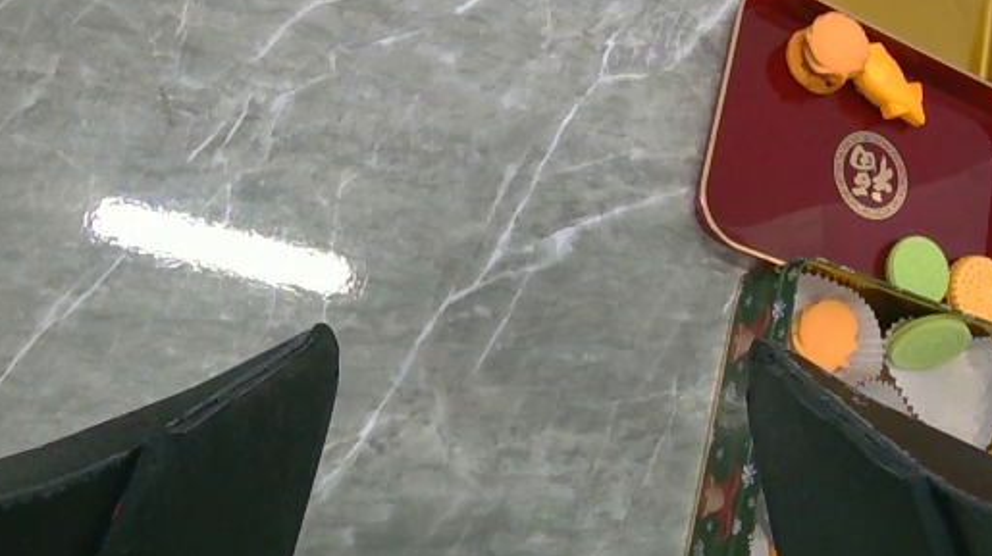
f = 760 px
(1) In an image editor, if I drag the gripper horizontally until it overlaps the green cookie seen at (x=929, y=345), which direction, left or right, do I drag? Return JSON.
Solution: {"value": "right"}
(2) A vertical line starts at the photo's centre and slides sideways. To cross the orange cookie seen at (x=827, y=333) before reaching a side edge, which way should it slide, right or left? Return JSON.
Solution: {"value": "right"}
(3) Should a centred tool travel towards or away from the left side of the frame to grab the red tray seen at (x=804, y=172)? Return JSON.
Solution: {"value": "away from"}
